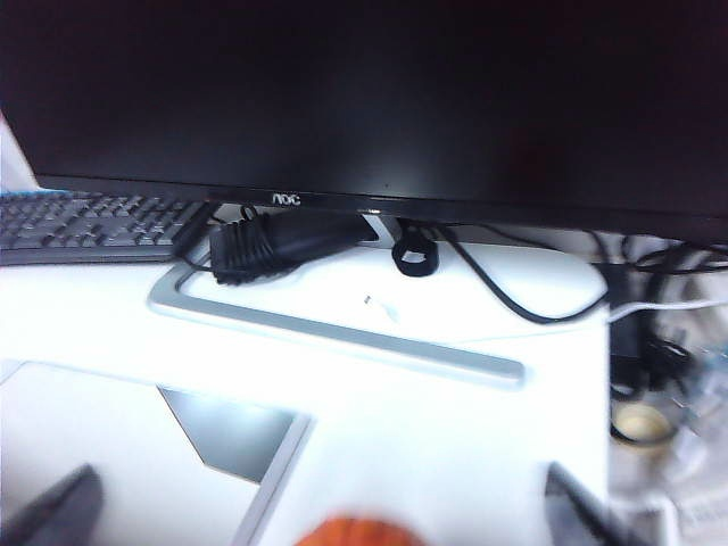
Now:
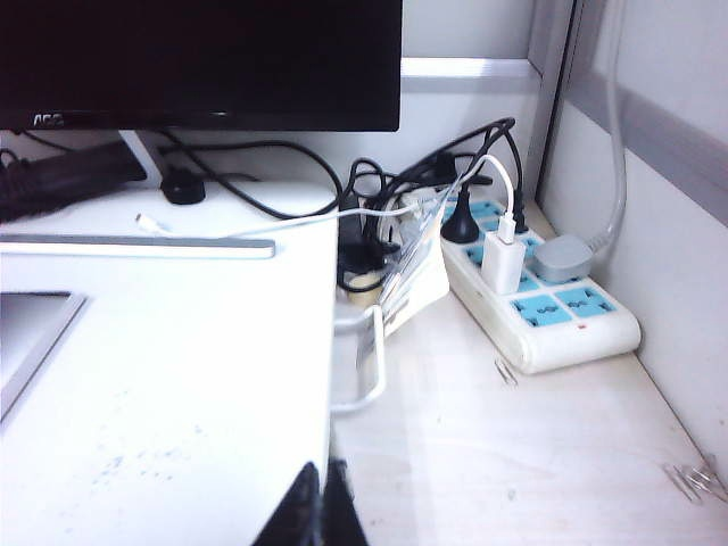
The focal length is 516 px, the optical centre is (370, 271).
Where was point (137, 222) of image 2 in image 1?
[366, 305]
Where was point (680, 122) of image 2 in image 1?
out of view
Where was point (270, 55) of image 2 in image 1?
[549, 136]
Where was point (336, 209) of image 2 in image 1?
[605, 308]
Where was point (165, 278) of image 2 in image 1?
[392, 401]
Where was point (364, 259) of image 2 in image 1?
[638, 375]
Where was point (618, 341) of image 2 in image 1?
out of view
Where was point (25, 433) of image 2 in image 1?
out of view
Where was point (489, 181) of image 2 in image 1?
out of view
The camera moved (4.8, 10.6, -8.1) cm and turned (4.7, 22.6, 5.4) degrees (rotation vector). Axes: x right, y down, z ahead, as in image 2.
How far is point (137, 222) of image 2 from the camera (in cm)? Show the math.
Match in image 1: (366, 305)
Lens distortion: small
With the camera's turn undone = (366, 305) rotated by (-4.7, -22.6, -5.4) degrees = (155, 364)
Parallax in y = 364 - 222 = 142 px
Pixels from centre = 364 - 271 = 93 px
Depth = (focal length × move down - pixels from centre × move ahead) / parallax = (516 × 10.6 - 93 × (-8.1)) / 142 = (5469.6 - (-753.3)) / 142 = 6222.9 / 142 = 43.8 cm
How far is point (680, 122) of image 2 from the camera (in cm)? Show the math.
Match in image 1: out of view, so can't triangulate
Depth ≈ 35.3 cm
